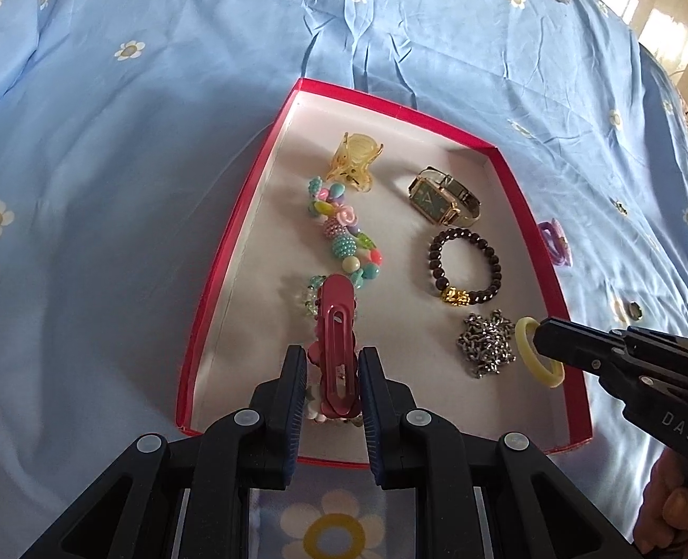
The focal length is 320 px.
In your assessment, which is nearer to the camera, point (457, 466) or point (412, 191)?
point (457, 466)

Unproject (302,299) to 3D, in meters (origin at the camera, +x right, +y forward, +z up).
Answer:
(-0.021, 0.163, -0.010)

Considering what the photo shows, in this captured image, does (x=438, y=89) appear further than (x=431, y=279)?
Yes

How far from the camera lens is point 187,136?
22.3cm

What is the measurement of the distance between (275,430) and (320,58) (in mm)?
434

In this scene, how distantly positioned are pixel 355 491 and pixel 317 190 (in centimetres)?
16.0

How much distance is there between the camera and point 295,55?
351 millimetres

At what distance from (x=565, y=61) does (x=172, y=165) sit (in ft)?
2.26

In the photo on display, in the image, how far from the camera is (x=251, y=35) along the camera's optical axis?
33.4 centimetres

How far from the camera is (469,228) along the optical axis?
0.781 feet

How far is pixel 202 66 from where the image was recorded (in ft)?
1.01

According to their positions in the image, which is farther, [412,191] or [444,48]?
[444,48]

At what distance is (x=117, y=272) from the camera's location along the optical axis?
0.480ft

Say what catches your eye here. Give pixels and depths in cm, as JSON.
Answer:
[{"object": "glossy pink snap hair clip", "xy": [338, 349], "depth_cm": 12.4}]

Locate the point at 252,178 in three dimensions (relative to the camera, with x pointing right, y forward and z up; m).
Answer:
(-0.049, 0.165, 0.055)

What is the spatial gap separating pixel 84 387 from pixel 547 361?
23.9cm

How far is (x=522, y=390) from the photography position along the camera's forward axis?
0.17 m

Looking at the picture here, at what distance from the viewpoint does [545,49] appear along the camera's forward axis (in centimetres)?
40.6
